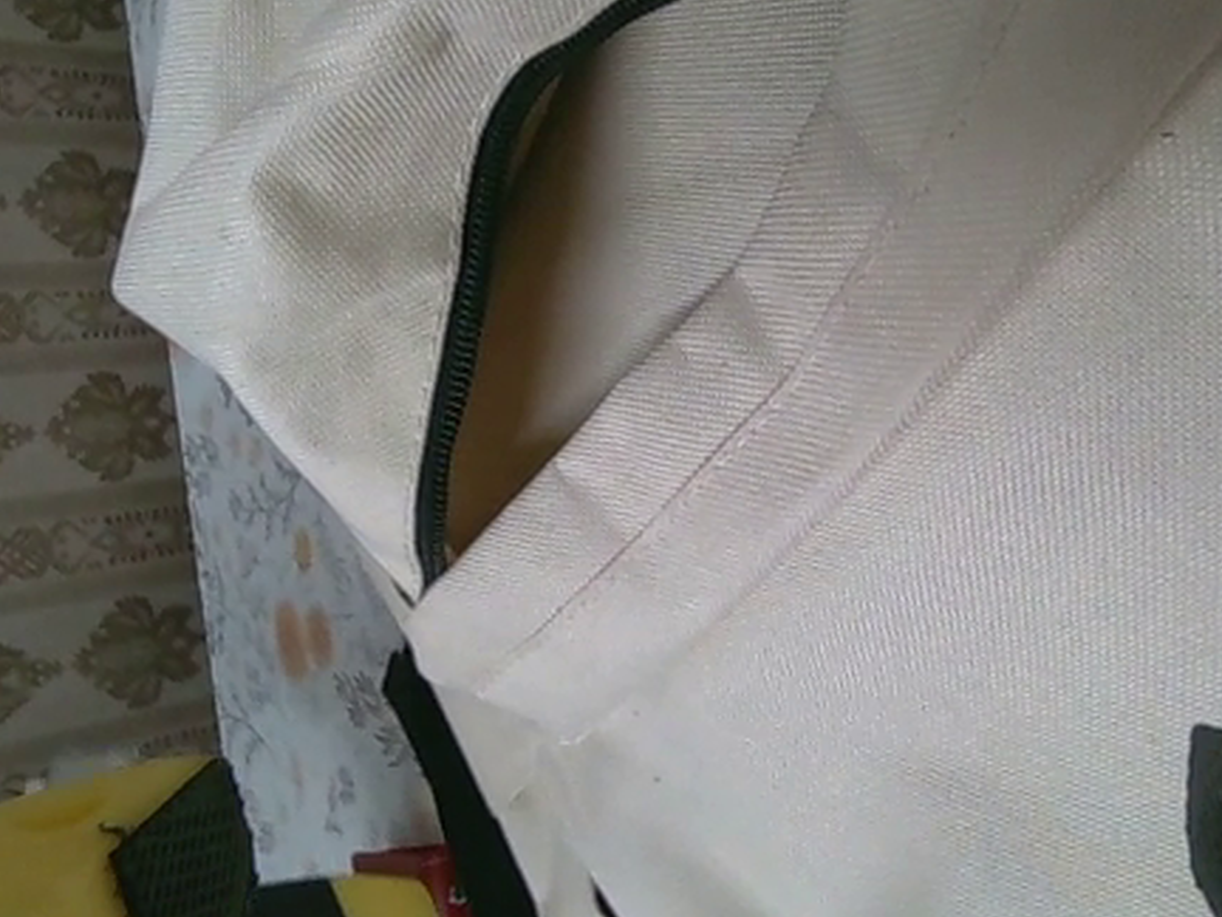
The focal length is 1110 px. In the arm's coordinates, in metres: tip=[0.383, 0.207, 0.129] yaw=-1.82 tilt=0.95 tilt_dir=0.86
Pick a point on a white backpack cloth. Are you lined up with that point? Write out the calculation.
White backpack cloth: at (934, 210)
Spot straight below the gripper: (1176, 629)
Gap right in the picture: about -0.016 m
Gap up in the picture: about 0.053 m
Picture right, in the arm's axes = (cos(yaw), sin(yaw)) = (cos(-1.82), sin(-1.82)) = (-0.247, -0.969)
Picture up, in the arm's axes = (-sin(yaw), cos(yaw)) = (0.969, -0.247)
Move = gap right * picture right + gap up * picture up = -0.016 * (-0.247, -0.969) + 0.053 * (0.969, -0.247) = (0.055, 0.002) m
New position = tip + move = (0.383, 0.207) + (0.055, 0.002) = (0.438, 0.209) m
Length of the move = sqrt(0.055^2 + 0.002^2) = 0.055 m
Lined up (within 0.02 m)? 0.055 >= 0.02, so no
